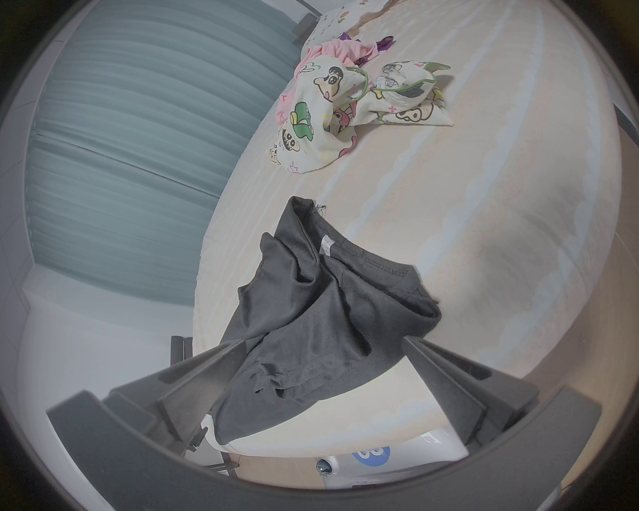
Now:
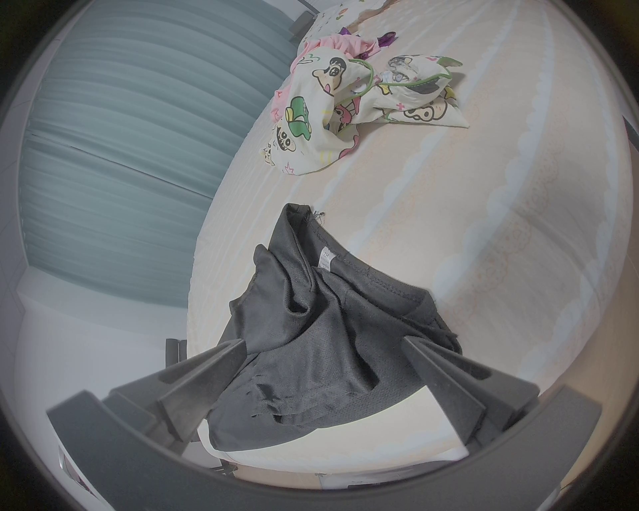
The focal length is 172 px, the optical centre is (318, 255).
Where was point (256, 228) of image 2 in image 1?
[262, 223]
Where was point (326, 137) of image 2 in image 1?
[327, 138]
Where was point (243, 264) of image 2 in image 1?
[250, 256]
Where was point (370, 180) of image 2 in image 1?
[366, 175]
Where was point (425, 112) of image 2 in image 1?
[414, 113]
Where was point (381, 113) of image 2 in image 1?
[376, 115]
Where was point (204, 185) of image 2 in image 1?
[211, 185]
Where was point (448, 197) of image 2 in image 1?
[432, 187]
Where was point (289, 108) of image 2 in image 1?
[293, 112]
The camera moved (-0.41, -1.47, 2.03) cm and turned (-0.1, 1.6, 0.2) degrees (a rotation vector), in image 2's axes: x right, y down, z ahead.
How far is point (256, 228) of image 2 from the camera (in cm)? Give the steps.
In image 1: (262, 223)
Lens distortion: small
With the camera's turn undone = (262, 223) rotated by (0.1, -1.6, -0.2) degrees = (257, 223)
Shift in y = 223 − 228 = -5 px, too small to triangulate
Estimated depth ≈ 32.5 cm
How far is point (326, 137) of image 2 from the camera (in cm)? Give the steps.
In image 1: (327, 138)
Lens distortion: too large to triangulate
Estimated depth ≈ 15.6 cm
